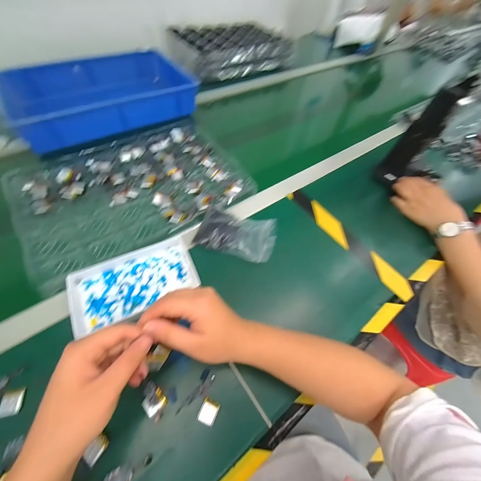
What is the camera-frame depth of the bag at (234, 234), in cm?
41.4
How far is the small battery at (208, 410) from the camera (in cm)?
28.4
